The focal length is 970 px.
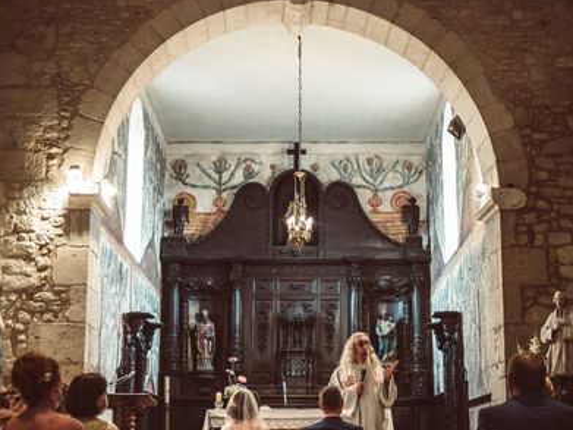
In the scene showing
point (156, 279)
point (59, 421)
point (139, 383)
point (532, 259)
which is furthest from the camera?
point (156, 279)

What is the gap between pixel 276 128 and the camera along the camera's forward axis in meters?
17.9

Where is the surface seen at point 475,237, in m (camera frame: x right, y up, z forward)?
(2.48, -0.29, 12.71)

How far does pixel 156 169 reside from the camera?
17201mm

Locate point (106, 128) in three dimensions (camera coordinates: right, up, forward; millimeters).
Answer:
(-1932, 926, 10548)

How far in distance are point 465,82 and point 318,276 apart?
7.44 metres

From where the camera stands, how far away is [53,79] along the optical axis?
1056 cm

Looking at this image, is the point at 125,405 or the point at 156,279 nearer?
the point at 125,405

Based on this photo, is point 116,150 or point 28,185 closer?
point 28,185

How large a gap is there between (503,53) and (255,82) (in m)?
5.84

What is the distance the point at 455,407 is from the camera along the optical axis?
508 inches

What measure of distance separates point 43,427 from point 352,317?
1270cm

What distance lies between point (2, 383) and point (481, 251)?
5.99 m

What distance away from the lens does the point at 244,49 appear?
567 inches

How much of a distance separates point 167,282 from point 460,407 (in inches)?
266

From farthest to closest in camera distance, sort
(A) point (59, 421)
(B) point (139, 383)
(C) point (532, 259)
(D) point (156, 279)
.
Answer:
(D) point (156, 279), (B) point (139, 383), (C) point (532, 259), (A) point (59, 421)

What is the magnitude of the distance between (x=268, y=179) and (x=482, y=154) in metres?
8.02

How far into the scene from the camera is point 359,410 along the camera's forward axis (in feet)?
30.9

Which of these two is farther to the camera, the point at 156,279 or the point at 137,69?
the point at 156,279

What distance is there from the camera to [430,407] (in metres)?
16.1

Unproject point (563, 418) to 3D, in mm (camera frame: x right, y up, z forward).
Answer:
(1460, -1074, 5066)

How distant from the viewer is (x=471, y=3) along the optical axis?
1085 centimetres

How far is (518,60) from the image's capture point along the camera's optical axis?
10.7 m
